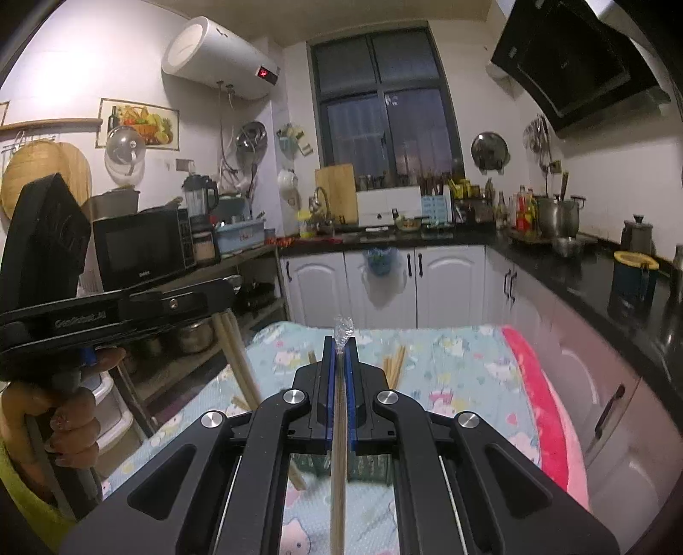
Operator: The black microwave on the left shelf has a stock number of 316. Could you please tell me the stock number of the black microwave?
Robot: 316
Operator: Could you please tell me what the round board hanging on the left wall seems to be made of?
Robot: Wood
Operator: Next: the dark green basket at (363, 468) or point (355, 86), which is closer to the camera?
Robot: the dark green basket at (363, 468)
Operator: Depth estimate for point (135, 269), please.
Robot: about 0.72 m
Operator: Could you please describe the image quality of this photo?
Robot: The photo is somewhat soft and grainy, with wide-angle distortion and dark corners.
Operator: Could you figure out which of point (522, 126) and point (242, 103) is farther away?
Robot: point (242, 103)
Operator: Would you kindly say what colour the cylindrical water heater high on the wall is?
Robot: White
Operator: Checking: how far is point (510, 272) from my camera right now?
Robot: about 0.91 m
